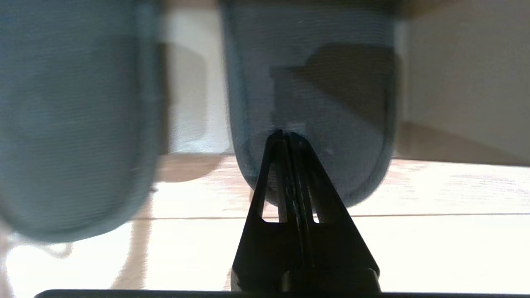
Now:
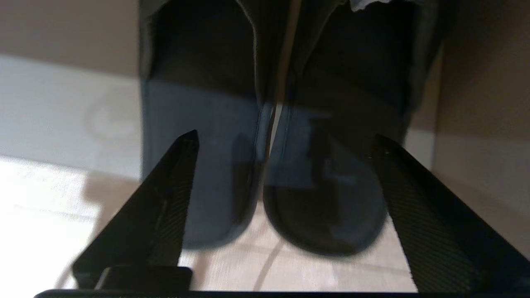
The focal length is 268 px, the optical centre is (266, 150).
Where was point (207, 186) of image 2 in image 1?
[71, 137]
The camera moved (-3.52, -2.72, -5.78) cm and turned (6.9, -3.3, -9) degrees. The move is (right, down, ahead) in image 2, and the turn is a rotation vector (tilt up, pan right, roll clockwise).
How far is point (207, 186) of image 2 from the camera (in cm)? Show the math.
Match in image 1: (71, 137)
Lens distortion: small
With the camera's turn undone = (71, 137) rotated by (-6.9, 3.3, 9) degrees = (96, 141)
Disparity in x = 96 - 207 = -111 px
Pixels from centre = 96 - 266 = -170 px
Depth = (focal length × move right - pixels from centre × move ahead) / disparity = (268 × (-3.52) - (-170) × (-5.78)) / (-111) = (-943.36 - 982.6) / (-111) = -1925.96 / (-111) = 17.4 cm
